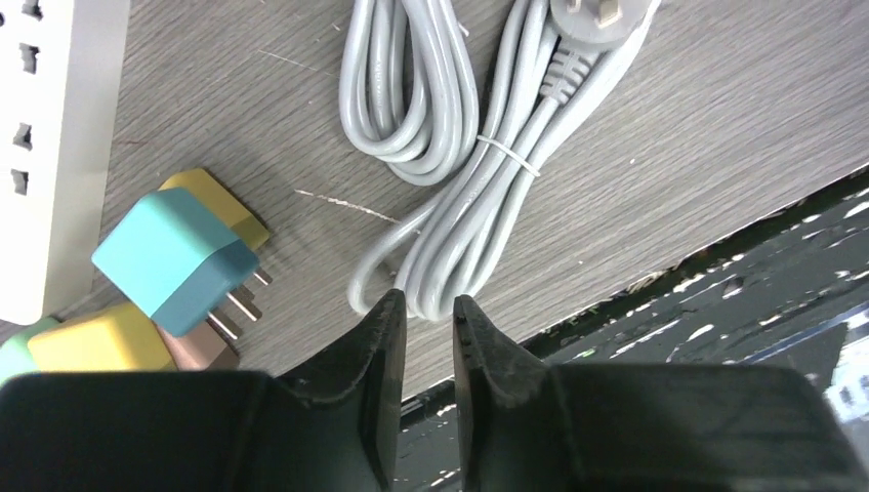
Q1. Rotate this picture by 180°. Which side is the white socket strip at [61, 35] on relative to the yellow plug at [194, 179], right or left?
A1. right

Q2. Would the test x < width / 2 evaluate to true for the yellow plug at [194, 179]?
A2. yes

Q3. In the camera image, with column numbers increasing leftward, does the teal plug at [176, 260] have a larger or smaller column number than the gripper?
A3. larger

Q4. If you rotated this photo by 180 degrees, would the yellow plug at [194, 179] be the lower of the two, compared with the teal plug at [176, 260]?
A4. yes

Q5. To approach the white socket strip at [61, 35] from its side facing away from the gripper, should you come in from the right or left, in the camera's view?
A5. left

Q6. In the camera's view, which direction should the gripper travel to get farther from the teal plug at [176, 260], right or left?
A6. right

